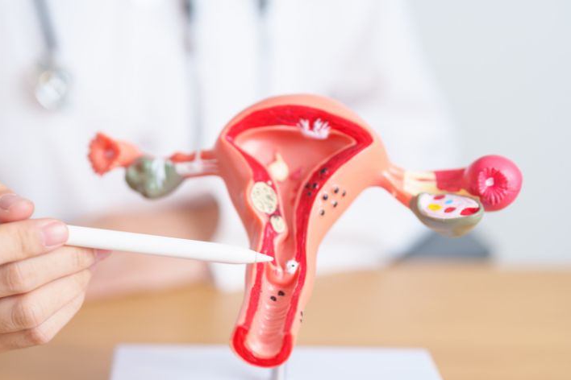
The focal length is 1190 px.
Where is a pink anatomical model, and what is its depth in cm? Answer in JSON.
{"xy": [306, 198], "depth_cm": 54.0}
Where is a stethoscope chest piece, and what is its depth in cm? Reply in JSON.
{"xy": [51, 84], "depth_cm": 74.3}
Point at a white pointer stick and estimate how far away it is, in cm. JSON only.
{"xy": [98, 239], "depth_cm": 50.7}
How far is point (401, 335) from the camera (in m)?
0.703
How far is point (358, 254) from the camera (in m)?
0.824
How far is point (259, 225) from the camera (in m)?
0.532
